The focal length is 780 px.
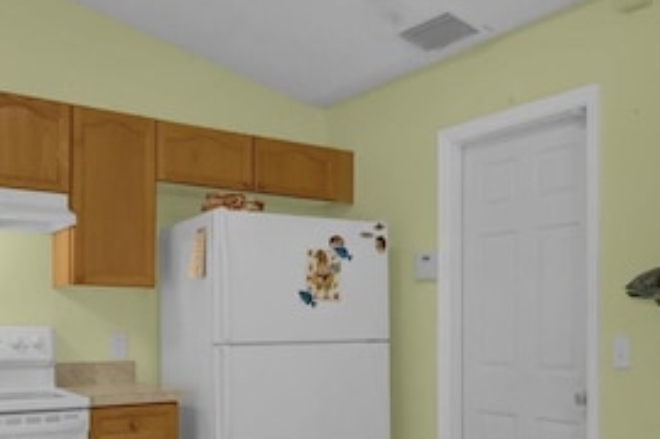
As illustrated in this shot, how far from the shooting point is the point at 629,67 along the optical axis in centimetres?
284

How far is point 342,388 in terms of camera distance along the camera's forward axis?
3636 mm

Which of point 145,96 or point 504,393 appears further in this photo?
point 145,96

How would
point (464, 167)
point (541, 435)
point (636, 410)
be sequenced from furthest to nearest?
point (464, 167)
point (541, 435)
point (636, 410)

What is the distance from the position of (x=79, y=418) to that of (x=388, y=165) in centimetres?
189

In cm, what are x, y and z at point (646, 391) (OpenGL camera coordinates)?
(113, -61, -262)

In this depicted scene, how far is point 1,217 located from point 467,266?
195 cm

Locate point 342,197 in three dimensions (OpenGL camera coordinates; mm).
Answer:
(84, 104, -4328)

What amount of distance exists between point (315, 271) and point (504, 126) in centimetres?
107

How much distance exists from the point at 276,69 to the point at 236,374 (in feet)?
5.29

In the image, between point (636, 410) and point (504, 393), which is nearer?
point (636, 410)

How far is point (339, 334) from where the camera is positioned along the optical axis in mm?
3666

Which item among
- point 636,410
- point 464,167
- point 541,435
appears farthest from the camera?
point 464,167

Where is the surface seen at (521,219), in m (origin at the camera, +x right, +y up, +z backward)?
(0.84, 0.00, -3.35)

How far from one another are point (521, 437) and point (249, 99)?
7.48ft

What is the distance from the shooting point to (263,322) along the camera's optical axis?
3497mm

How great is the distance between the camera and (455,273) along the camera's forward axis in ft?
12.0

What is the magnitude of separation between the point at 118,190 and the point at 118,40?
2.65 feet

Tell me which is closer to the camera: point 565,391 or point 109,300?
point 565,391

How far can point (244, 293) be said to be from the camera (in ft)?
11.4

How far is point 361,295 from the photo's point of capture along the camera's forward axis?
375cm

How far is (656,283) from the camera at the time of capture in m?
2.56

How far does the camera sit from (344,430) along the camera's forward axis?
11.8ft
